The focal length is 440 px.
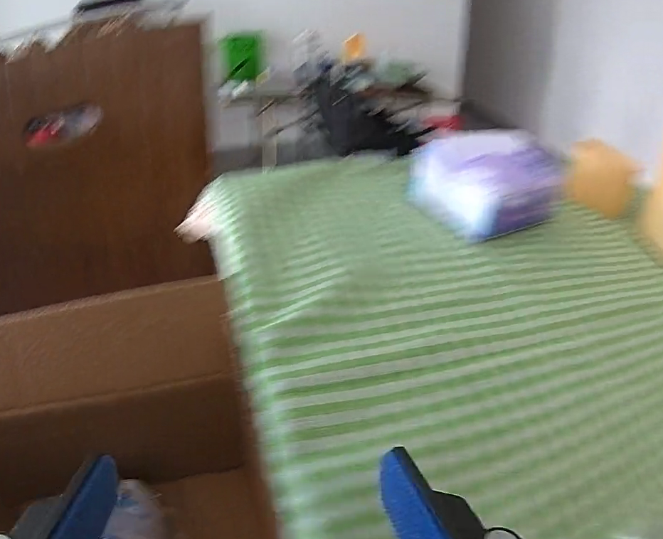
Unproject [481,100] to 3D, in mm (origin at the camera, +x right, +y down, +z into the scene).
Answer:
(1471, -1633, 3821)

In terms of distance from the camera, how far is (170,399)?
33.5 centimetres

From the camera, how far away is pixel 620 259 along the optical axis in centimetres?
41.9

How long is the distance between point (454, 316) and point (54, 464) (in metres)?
0.39

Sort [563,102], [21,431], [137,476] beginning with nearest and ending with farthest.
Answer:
[21,431] → [137,476] → [563,102]

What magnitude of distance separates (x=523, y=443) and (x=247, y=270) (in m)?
0.22

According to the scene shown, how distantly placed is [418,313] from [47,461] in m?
0.37

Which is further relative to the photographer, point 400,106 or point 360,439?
point 400,106

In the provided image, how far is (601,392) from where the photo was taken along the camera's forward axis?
0.26 metres

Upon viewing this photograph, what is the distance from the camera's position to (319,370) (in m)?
0.25

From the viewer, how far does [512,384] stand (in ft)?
0.84

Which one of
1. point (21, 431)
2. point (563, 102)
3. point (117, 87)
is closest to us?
point (21, 431)

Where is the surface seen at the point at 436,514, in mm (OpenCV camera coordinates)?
(24, 49, 78)

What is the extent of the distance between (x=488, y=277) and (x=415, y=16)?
249.2 centimetres

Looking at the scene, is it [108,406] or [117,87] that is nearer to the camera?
[108,406]

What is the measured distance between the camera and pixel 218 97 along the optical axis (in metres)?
2.13

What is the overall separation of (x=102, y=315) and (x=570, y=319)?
37.1cm

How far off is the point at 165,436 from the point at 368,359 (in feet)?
0.75

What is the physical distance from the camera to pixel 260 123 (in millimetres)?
2204

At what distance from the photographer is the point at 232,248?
344 mm

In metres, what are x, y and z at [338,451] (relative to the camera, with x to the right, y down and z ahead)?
(0.006, 0.091, 0.208)

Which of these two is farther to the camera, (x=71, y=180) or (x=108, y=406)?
(x=71, y=180)

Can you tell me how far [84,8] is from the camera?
1594 mm
